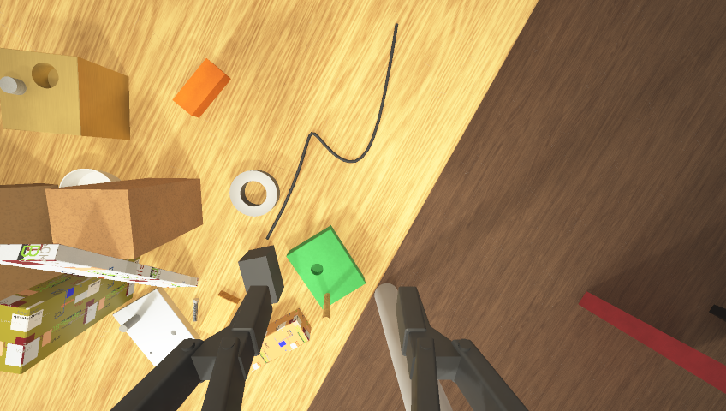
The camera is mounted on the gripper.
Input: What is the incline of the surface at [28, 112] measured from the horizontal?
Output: about 0°
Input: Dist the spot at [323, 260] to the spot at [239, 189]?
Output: about 13.7 cm
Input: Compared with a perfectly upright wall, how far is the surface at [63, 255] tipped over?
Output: about 0°
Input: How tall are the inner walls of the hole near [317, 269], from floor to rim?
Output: about 1.1 cm
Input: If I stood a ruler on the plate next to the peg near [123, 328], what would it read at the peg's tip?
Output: about 2.6 cm
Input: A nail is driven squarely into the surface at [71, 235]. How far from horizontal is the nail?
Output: about 90°
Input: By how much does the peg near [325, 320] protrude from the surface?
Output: about 6.1 cm
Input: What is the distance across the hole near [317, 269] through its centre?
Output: about 1.6 cm
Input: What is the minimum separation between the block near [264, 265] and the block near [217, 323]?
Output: about 2.8 cm
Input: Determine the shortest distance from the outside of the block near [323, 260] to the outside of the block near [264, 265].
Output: about 1.7 cm
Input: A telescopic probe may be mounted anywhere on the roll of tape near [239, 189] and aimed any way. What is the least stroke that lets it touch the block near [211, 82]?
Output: about 8.4 cm
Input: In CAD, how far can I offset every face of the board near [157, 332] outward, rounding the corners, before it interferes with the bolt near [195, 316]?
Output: about 0.9 cm
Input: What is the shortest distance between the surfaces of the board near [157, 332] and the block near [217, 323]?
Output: about 1.5 cm
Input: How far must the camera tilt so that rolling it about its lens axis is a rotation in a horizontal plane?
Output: about 10°
